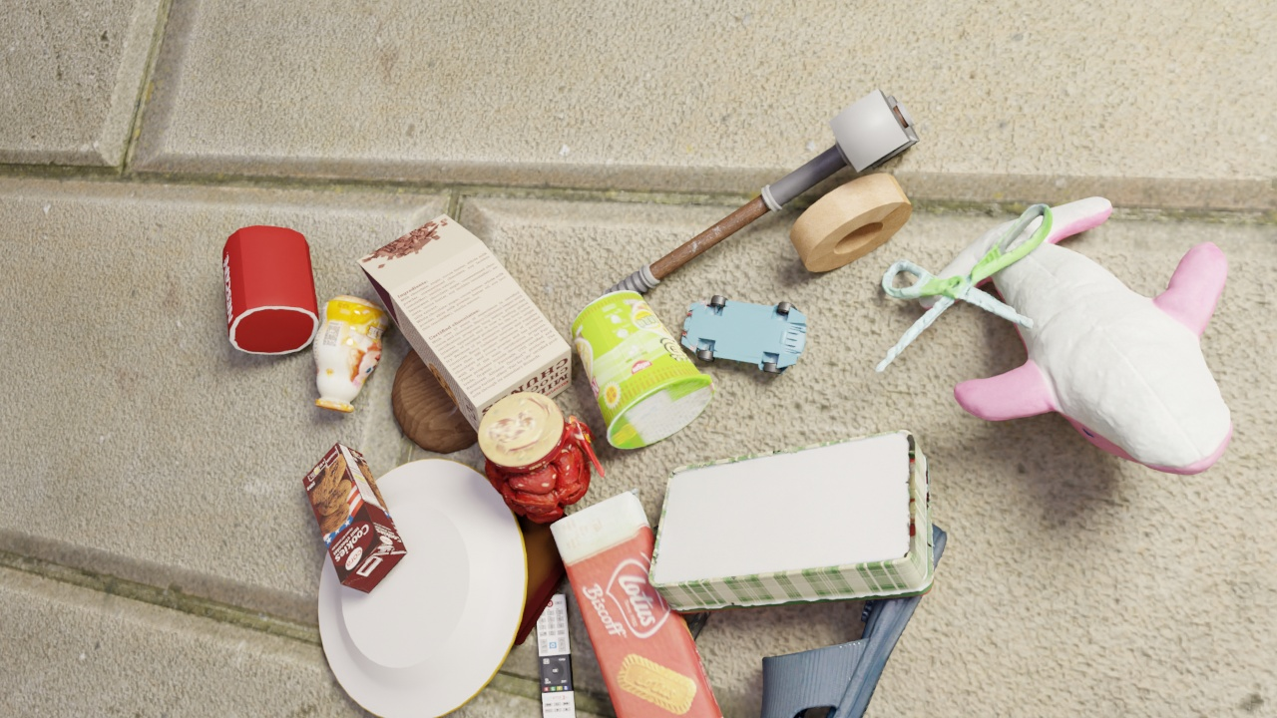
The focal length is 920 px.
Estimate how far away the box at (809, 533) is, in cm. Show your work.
Edge pixels: (656, 533), (929, 511)
Physical size: about 20.4 cm
Size in the image = sqrt((929 - 656)^2 + (533 - 511)^2) = 274 px
Distance = focal length * physical size / size in the image = 920 * 20.4 / 274 = 68.5 cm
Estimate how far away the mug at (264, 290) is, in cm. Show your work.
Edge pixels: (270, 225), (270, 355)
Physical size: about 12.9 cm
Size in the image = 355 - 225 = 130 px
Distance = focal length * physical size / size in the image = 920 * 12.9 / 130 = 91.3 cm
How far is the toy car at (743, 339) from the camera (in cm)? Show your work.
Edge pixels: (683, 322), (806, 341)
Physical size: about 10.5 cm
Size in the image = sqrt((806 - 683)^2 + (341 - 322)^2) = 124 px
Distance = focal length * physical size / size in the image = 920 * 10.5 / 124 = 77.9 cm
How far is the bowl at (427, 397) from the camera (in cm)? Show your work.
Edge pixels: (406, 355), (472, 444)
Physical size: about 10.4 cm
Size in the image = sqrt((472 - 406)^2 + (444 - 355)^2) = 111 px
Distance = focal length * physical size / size in the image = 920 * 10.4 / 111 = 86.2 cm
